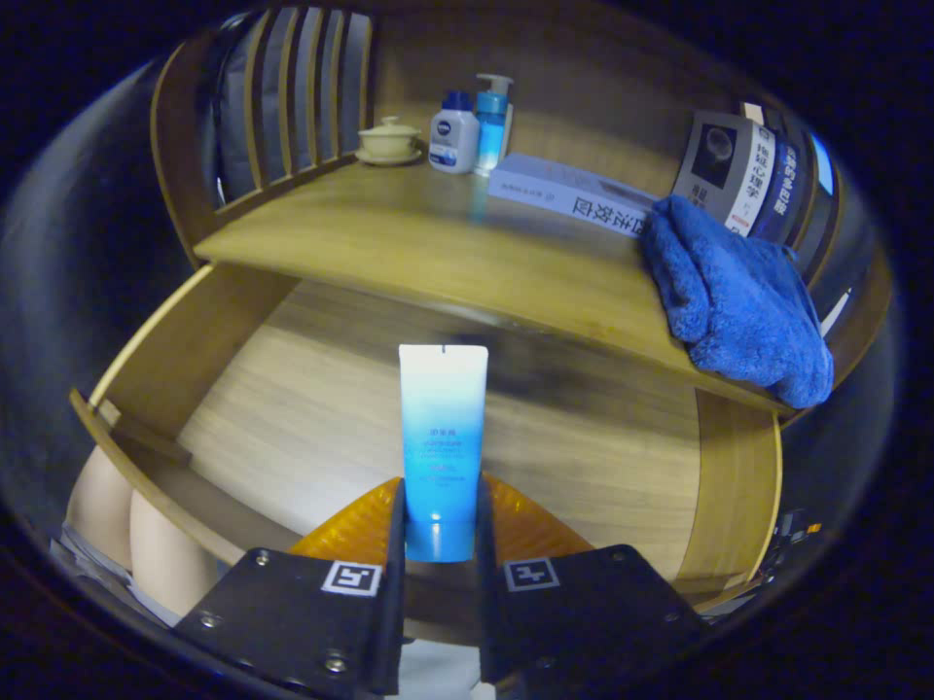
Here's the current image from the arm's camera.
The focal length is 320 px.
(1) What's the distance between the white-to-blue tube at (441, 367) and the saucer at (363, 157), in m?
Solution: Approximately 0.368 m.
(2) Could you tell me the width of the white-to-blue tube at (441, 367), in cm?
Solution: I'd put it at 3.2 cm.
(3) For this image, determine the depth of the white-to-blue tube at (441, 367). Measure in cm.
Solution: 12.4 cm, roughly.
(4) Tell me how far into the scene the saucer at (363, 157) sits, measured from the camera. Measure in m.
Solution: Maybe 0.311 m.
